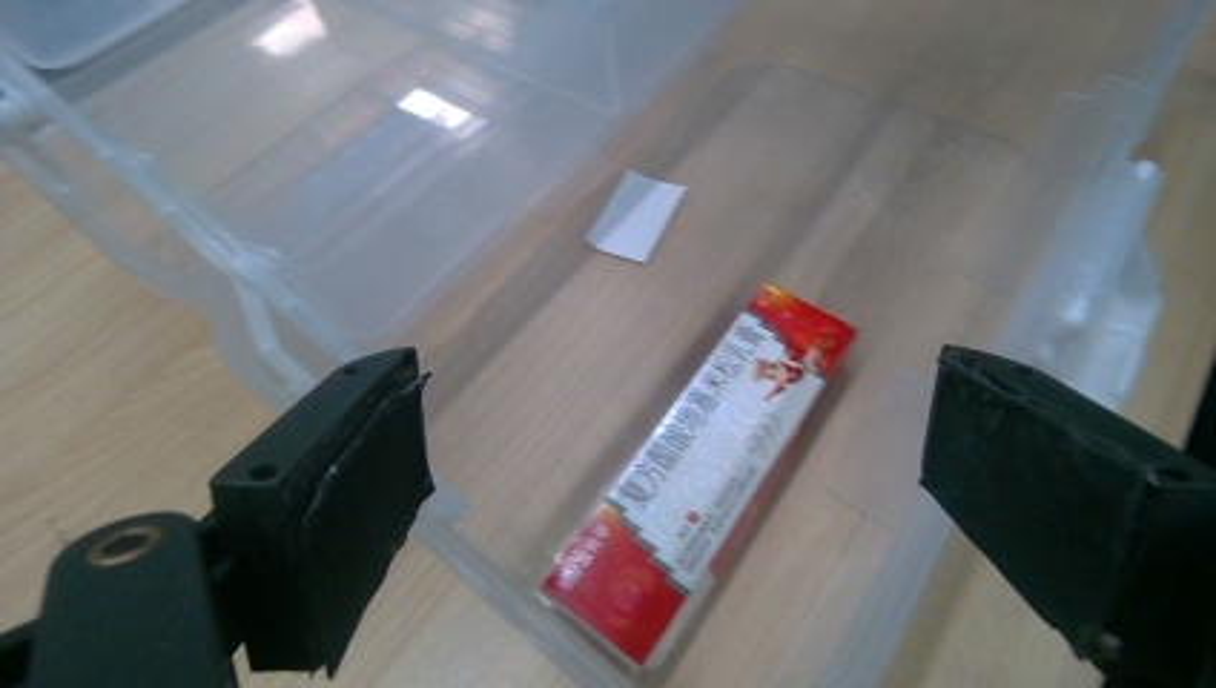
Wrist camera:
If the red carton located at 646,551 were slid to the translucent storage box located at 342,164, which way would it move in the image, down or up?
up
Which horizontal direction must the translucent storage box located at 342,164 itself travel to be centred in the picture?
right
Which way does the translucent storage box located at 342,164 need to move relative to the camera to reach the red carton located at 646,551, farther or closer?
closer
